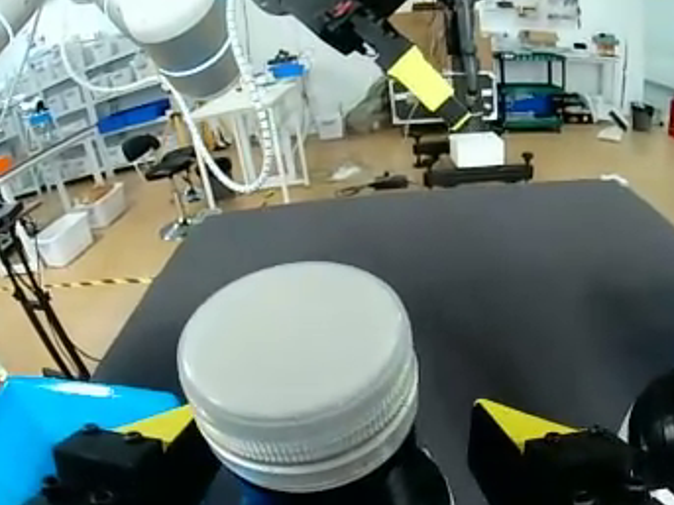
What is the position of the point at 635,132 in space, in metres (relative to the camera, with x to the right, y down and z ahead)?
(2.873, -1.195, 3.154)

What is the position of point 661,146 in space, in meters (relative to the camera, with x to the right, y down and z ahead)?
(2.867, -0.977, 2.790)

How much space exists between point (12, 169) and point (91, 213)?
71.5 cm

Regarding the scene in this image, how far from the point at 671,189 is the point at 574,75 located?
2.122 meters

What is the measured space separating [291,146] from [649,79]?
4.003 meters

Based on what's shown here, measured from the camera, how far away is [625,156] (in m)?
2.655

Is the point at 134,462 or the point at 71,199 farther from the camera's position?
the point at 71,199

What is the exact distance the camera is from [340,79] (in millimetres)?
3851

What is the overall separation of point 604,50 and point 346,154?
3080 millimetres

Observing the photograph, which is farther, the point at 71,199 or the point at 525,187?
the point at 71,199

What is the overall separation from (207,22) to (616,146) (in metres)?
3.580

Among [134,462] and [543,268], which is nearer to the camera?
[134,462]

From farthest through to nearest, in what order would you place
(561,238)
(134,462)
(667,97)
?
1. (667,97)
2. (561,238)
3. (134,462)

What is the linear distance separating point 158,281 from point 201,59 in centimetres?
26.6

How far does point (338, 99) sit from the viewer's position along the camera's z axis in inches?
155.51

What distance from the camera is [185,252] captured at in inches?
21.12

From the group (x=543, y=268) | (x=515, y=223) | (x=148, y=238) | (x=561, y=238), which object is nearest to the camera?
(x=543, y=268)

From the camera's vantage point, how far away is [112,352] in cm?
36.9

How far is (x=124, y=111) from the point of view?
378.5 centimetres

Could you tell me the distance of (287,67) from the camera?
116.02 inches

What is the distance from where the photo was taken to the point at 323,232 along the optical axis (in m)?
0.528

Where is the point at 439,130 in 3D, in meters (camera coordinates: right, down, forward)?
(0.828, -1.006, 3.244)

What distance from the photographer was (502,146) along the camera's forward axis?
2283 mm
